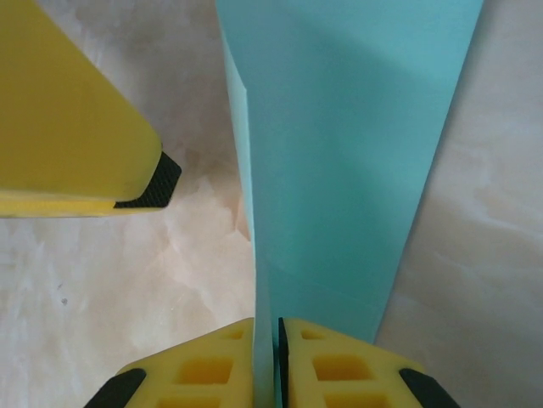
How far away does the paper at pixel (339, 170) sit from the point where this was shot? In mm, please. That's 107 millimeters.
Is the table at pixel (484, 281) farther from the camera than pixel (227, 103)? No.
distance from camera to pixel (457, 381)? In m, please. Pixel (457, 381) sits about 0.081 meters away.
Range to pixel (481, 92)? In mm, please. 92 millimeters from the camera.
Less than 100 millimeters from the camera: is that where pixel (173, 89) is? No.
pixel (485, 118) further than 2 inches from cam Yes.
